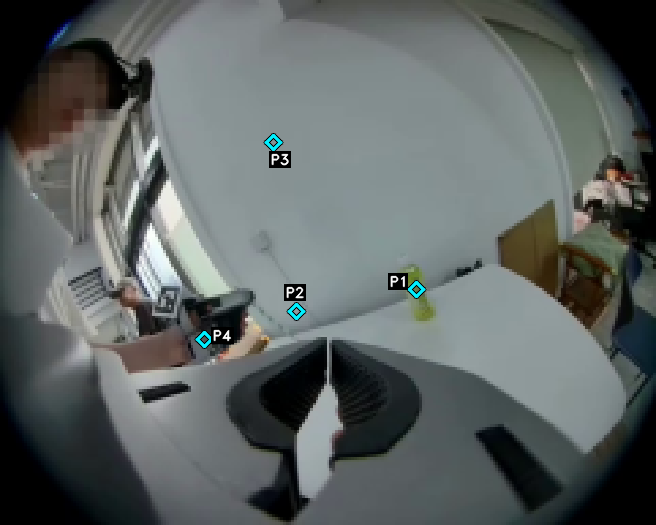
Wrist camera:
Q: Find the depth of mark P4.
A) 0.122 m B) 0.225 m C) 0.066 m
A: B
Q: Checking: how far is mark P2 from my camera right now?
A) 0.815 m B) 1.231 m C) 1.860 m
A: A
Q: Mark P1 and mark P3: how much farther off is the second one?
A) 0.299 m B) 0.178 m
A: B
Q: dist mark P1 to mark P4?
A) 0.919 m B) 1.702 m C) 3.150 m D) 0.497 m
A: D
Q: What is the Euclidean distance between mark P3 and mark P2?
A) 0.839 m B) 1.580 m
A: A
